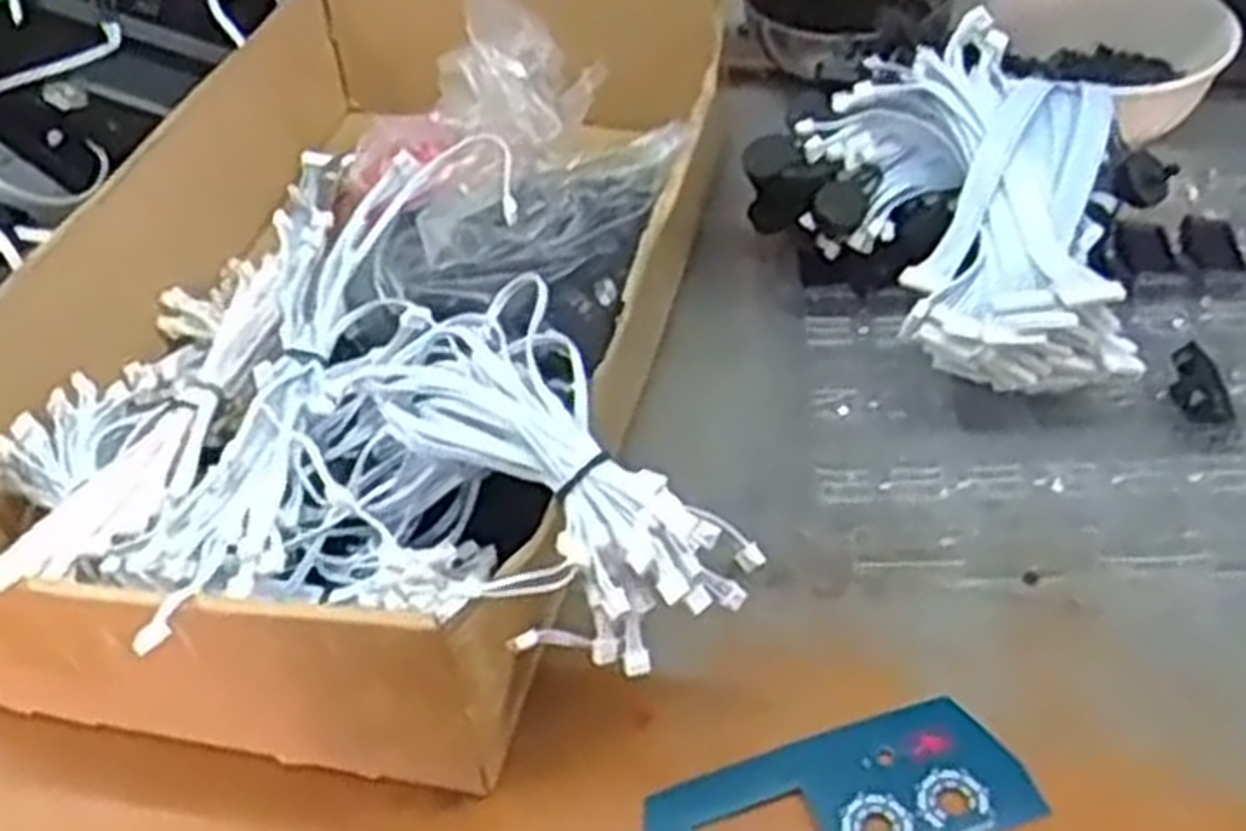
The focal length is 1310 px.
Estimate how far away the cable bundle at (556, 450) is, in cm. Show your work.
Endpoints: (454, 318), (698, 613)
Physical size ≈ 14.3 cm
Size in the image = √((698 − 454)² + (613 − 318)²) = 383 px
Distance from the camera = focal length × physical size ÷ size in the image = 1310 × 14.3 ÷ 383 = 48.9 cm
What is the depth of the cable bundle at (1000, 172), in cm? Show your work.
Endpoints: (966, 12), (1140, 376)
Physical size ≈ 19.4 cm
Size in the image = √((1140 − 966)² + (376 − 12)²) = 403 px
Distance from the camera = focal length × physical size ÷ size in the image = 1310 × 19.4 ÷ 403 = 63.1 cm
